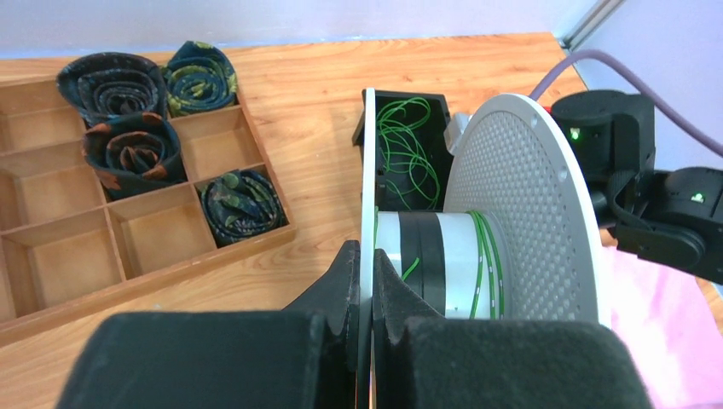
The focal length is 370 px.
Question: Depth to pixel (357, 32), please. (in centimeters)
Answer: 61.2 cm

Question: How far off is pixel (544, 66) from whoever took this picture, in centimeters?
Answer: 73.8 cm

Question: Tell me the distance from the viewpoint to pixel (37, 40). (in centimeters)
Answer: 44.5 cm

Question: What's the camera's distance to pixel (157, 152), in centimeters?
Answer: 40.6 cm

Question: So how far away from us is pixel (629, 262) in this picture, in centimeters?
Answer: 54.7 cm

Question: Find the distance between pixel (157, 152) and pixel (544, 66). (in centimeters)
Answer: 71.4 cm

